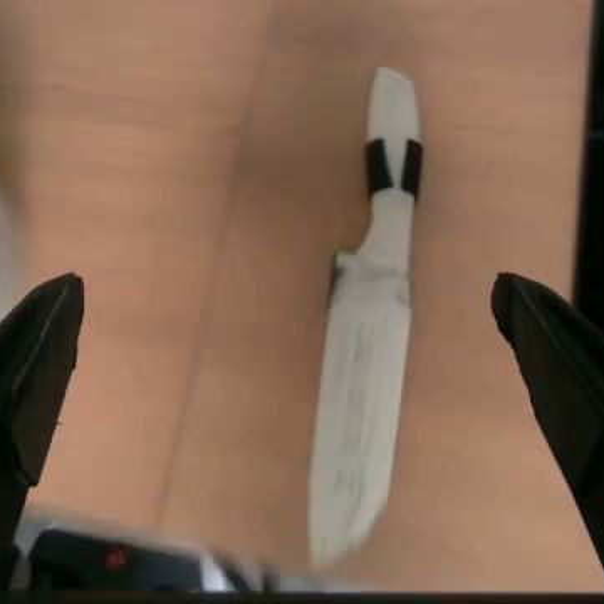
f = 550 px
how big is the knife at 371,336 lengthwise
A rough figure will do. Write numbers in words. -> two hundred eighty-eight millimetres
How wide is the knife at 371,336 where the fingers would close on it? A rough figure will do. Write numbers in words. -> forty-six millimetres
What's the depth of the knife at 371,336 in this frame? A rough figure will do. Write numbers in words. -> two hundred ninety-eight millimetres
